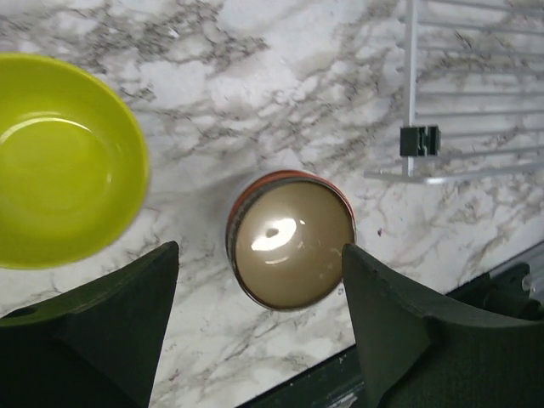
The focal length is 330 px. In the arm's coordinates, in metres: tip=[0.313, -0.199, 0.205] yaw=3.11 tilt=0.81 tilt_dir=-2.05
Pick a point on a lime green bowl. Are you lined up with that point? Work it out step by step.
Lime green bowl: pixel (74, 167)
Spot straight below the gripper: (184, 199)
Gap right in the image ≈ -0.082 m
Gap up in the image ≈ 0.033 m
Image right, in the arm's axes = (cos(yaw), sin(yaw)) = (cos(3.11), sin(3.11)) = (-1.000, 0.032)
Image up, in the arm's axes = (-sin(yaw), cos(yaw)) = (-0.032, -1.000)
Move = gap right × image right + gap up × image up = -0.082 × (-1.000, 0.032) + 0.033 × (-0.032, -1.000) = (0.081, -0.036) m
Target = tip + move = (0.313, -0.199) + (0.081, -0.036) = (0.394, -0.235) m
Length of the move = √(0.081² + (-0.036)²) = 0.089 m
Lined up (within 0.02 m)? 0.089 ≥ 0.02, so no
